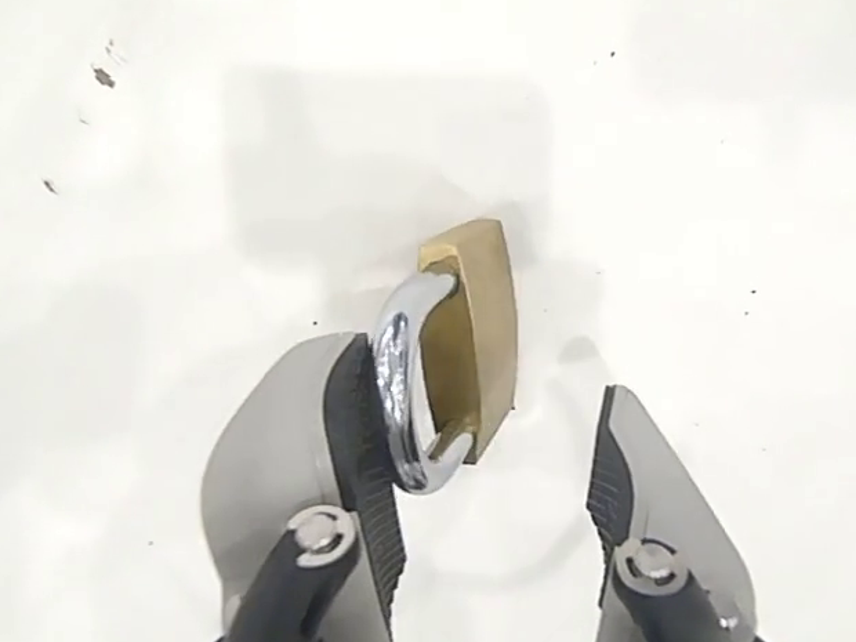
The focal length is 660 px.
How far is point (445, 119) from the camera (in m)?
0.142
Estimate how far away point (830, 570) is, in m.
0.210
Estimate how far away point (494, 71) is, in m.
0.139
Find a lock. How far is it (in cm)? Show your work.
Position in the image: (446, 332)
Edges: (434, 237), (459, 465)
Apparent size = √((459 − 434)² + (465 − 237)²) = 229 px
Physical size ≈ 4.3 cm
Depth = focal length × physical size / apparent size = 660 × 4.3 / 229 = 12.4 cm
